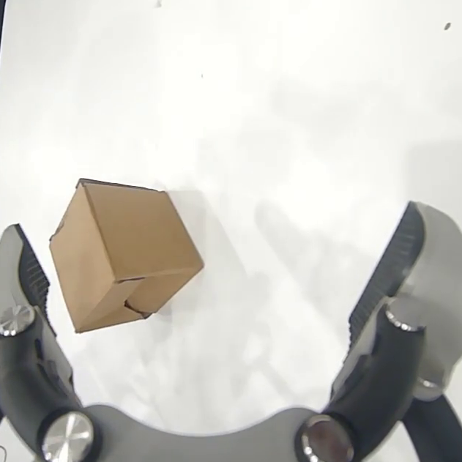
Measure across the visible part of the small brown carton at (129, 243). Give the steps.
Physical size ≈ 11.2 cm
Edges: (54, 266), (185, 227)
Size in pixels = √((185 - 54)² + (266 - 227)²) = 137 px
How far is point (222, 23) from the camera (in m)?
0.278
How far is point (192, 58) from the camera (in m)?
0.299
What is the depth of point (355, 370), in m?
0.069
